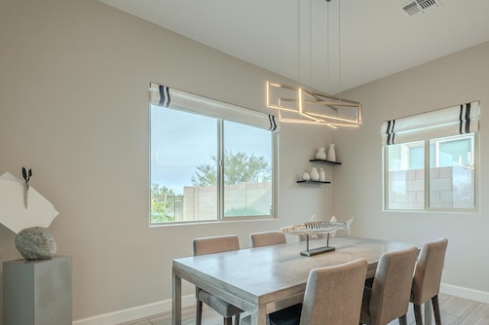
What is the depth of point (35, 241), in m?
1.92
